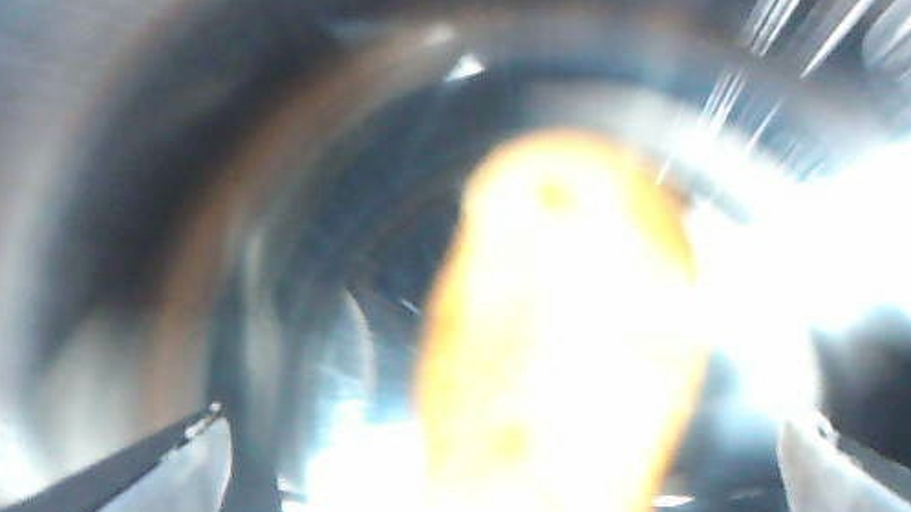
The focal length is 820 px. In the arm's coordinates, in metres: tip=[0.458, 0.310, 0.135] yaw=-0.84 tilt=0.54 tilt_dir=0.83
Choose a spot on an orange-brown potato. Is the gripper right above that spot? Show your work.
Orange-brown potato: at (551, 384)
Going straight down, the gripper lands at: (524, 425)
Offset right in the image ~ 0.005 m
Offset up in the image ~ 0.007 m
Image right, in the arm's axes = (cos(yaw), sin(yaw)) = (cos(-0.84), sin(-0.84)) = (0.667, -0.745)
Image up, in the arm's axes = (-sin(yaw), cos(yaw)) = (0.745, 0.667)
Move = offset right * image right + offset up * image up = 0.005 * (0.667, -0.745) + 0.007 * (0.745, 0.667) = (0.009, 0.001) m
New position = tip + move = (0.458, 0.310) + (0.009, 0.001) = (0.467, 0.311) m
Length of the move = sqrt(0.009**2 + 0.001**2) = 0.009 m
Lined up (within 0.02 m)? 0.009 < 0.02, so yes
